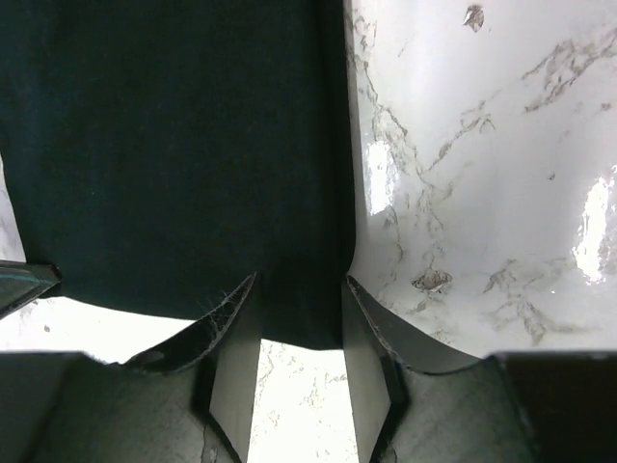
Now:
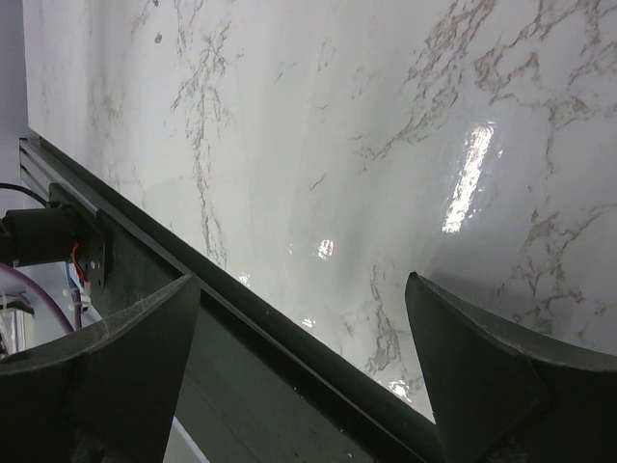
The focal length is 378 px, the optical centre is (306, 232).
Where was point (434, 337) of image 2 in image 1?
on the gripper
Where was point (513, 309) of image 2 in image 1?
out of view
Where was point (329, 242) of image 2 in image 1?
out of view
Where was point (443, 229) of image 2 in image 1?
out of view
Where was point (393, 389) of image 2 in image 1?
out of view
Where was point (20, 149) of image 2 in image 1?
out of view
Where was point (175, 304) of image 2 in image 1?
on the gripper
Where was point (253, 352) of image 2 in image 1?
out of view
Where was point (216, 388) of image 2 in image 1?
out of view
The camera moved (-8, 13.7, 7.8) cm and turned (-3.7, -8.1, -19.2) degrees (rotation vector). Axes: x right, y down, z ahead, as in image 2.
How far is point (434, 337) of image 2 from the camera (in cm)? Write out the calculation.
In image 1: it moves with the camera, so can't triangulate
Estimated depth ≈ 11.8 cm
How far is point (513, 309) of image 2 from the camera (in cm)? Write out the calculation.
In image 1: out of view, so can't triangulate
Estimated depth ≈ 13.1 cm
